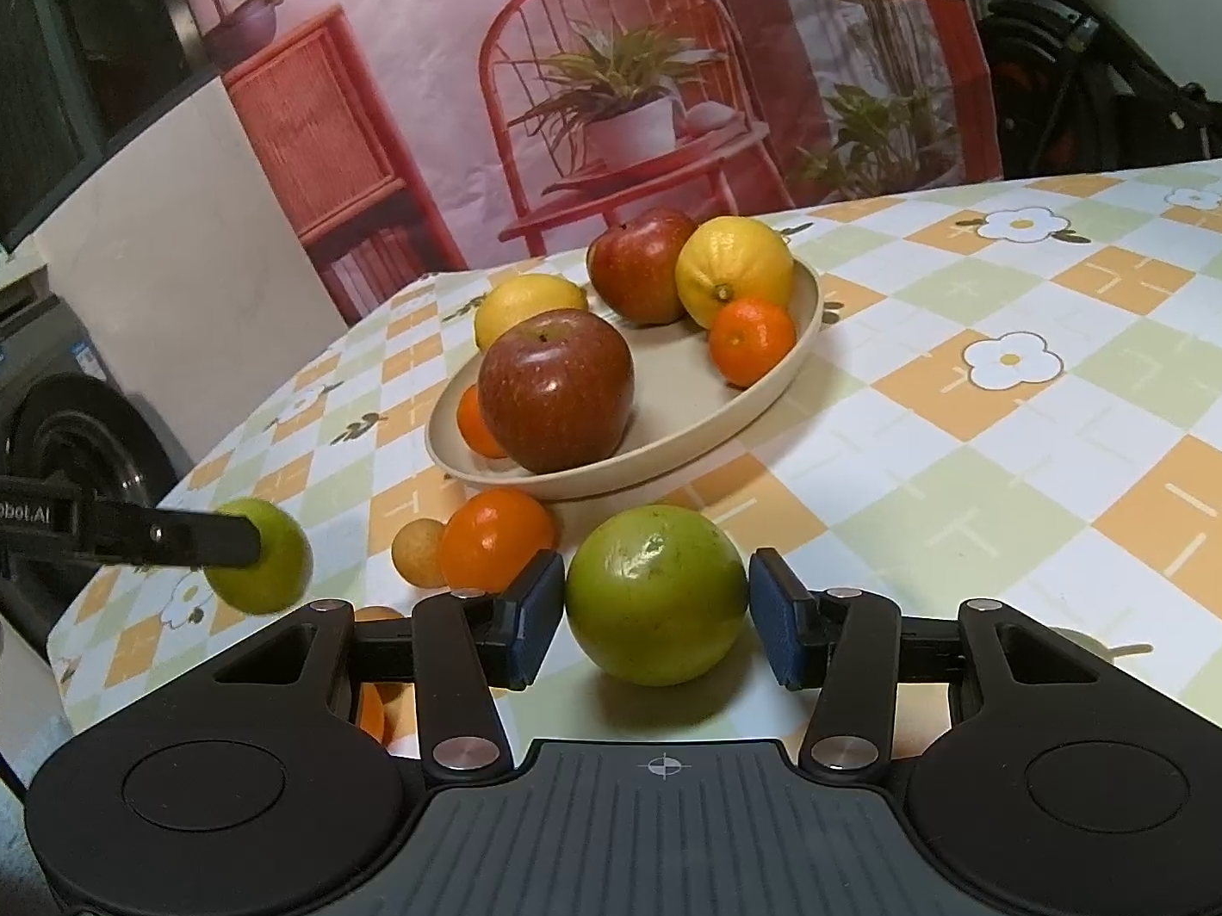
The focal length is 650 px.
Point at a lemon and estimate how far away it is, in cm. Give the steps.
Pixel: (731, 256)
Opposite edges: (676, 283), (788, 251)
Size in pixels = √((788 − 676)² + (283 − 251)²) = 116 px
True size ≈ 5.2 cm
Depth = focal length × true size ÷ size in pixels = 650 × 5.2 ÷ 116 = 29.1 cm
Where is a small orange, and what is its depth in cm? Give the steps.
Pixel: (751, 335)
Opposite edges: (715, 365), (784, 308)
Size in pixels = √((784 − 715)² + (365 − 308)²) = 89 px
True size ≈ 3.6 cm
Depth = focal length × true size ÷ size in pixels = 650 × 3.6 ÷ 89 = 26.3 cm
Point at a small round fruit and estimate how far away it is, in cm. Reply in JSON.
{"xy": [272, 584], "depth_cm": 19.6}
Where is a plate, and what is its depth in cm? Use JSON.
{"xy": [674, 405], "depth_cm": 27.7}
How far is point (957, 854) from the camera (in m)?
0.039
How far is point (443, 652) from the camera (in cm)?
7.9
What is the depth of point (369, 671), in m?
0.086
